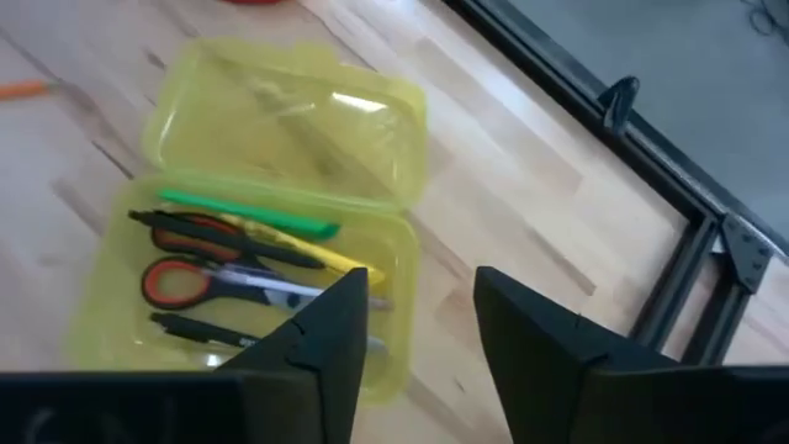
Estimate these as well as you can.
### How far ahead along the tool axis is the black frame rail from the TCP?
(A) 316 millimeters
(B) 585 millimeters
A

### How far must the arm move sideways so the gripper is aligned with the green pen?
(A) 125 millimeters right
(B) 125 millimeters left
B

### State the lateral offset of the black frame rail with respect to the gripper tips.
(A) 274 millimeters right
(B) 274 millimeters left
A

